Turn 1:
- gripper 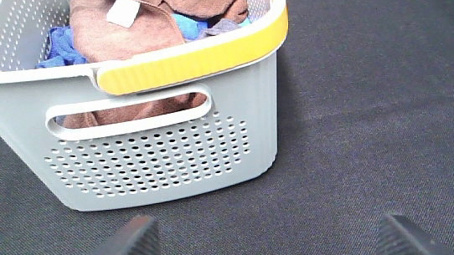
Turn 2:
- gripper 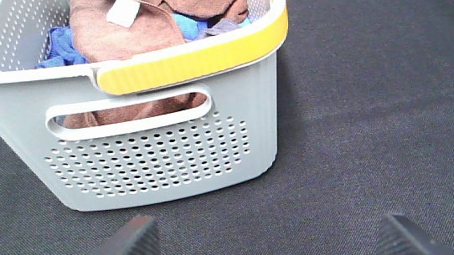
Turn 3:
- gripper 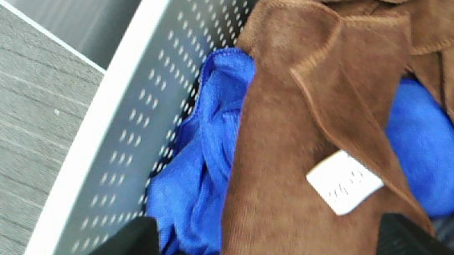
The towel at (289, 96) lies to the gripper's right.
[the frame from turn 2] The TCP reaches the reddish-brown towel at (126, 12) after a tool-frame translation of 15.0 centimetres to the left, 3.7 centimetres up and 38.4 centimetres forward.
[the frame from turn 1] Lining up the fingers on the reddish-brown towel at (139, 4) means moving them 13.8 centimetres to the left and 4.5 centimetres up.
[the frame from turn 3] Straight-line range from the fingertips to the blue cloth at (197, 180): 12.8 centimetres.
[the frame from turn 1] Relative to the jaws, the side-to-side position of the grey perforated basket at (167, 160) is 8.6 centimetres to the left.
